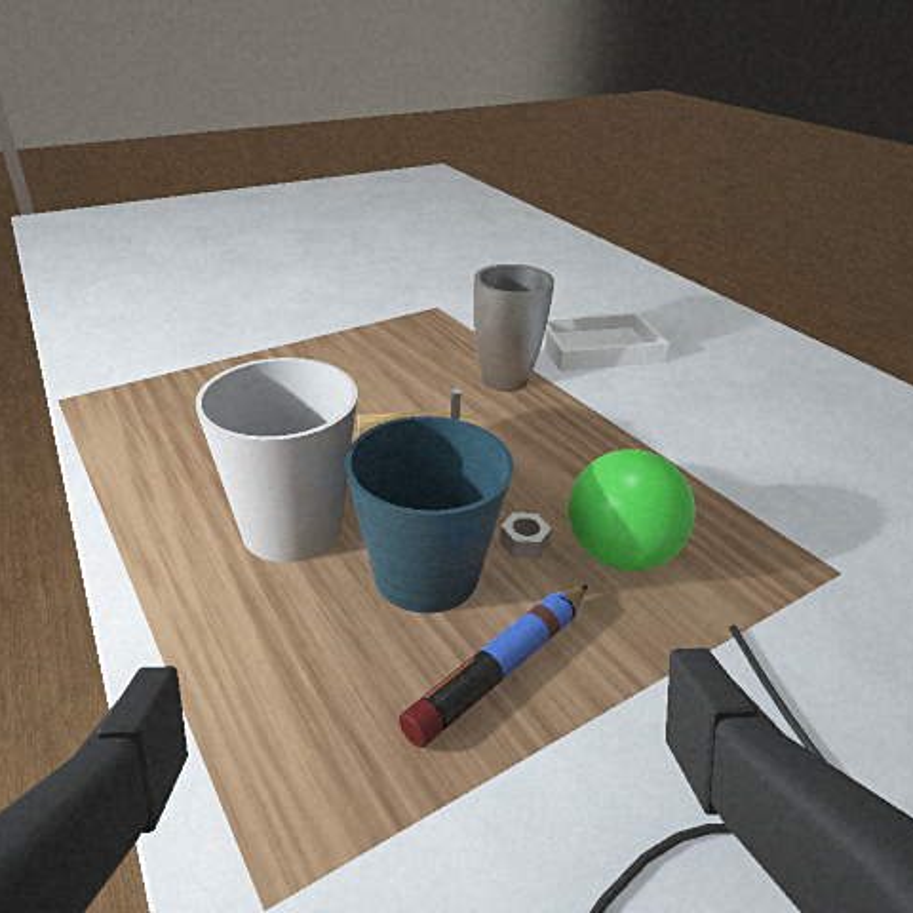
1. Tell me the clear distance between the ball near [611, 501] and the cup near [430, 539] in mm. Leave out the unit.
46
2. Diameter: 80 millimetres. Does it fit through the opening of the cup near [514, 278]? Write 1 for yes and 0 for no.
0
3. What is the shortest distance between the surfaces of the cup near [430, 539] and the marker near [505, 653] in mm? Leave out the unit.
32
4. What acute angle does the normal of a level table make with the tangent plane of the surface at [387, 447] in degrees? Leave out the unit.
10
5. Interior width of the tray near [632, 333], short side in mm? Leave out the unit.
56
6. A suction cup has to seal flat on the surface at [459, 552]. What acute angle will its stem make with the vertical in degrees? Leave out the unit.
81
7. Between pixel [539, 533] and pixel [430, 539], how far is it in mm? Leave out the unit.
102
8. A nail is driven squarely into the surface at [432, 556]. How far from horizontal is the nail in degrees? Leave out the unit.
9
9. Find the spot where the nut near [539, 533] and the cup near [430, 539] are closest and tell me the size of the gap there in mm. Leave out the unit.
20
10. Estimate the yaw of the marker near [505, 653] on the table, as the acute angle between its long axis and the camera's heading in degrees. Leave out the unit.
42
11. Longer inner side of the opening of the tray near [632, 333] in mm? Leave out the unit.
85
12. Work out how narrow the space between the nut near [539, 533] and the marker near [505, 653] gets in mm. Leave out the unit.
35
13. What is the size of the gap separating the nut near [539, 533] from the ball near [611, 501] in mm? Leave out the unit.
13
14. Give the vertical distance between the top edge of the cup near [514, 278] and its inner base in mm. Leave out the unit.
86
